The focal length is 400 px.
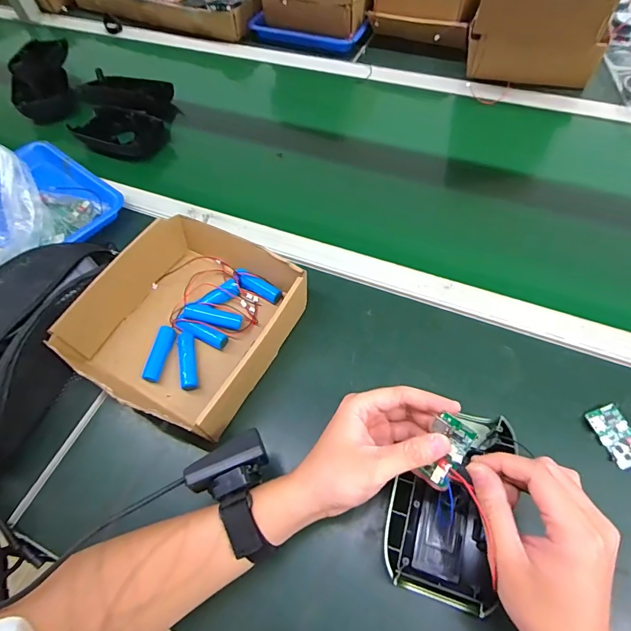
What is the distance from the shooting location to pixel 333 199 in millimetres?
1151

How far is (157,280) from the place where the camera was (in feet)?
1.74

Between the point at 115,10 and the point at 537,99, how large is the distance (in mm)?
933

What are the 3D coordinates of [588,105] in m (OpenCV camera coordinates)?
(0.455, -0.351, 0.669)

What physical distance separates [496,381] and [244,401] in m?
0.28

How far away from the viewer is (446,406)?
0.32m

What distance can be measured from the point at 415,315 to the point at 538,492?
0.24 m

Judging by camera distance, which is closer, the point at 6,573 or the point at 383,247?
the point at 6,573

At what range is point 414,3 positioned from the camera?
2.445 ft

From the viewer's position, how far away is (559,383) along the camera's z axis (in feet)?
1.41

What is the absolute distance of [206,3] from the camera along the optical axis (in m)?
0.85

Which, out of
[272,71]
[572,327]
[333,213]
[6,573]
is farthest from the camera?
[333,213]

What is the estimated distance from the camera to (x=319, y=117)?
1012mm

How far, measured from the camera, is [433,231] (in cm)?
116.8

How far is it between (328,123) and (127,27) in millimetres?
510

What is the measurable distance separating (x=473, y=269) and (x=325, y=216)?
1.527 ft

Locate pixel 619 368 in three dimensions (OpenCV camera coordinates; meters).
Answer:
(0.318, 0.056, 0.421)

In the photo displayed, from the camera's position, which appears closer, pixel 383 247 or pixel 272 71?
pixel 272 71

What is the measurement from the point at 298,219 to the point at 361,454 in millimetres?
929

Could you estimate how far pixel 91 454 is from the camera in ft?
1.40

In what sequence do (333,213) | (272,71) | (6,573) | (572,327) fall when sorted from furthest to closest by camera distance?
(333,213), (272,71), (572,327), (6,573)

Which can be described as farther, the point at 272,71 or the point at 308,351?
the point at 272,71

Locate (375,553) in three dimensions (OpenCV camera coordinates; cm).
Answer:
(5.4, 21.5, 36.2)
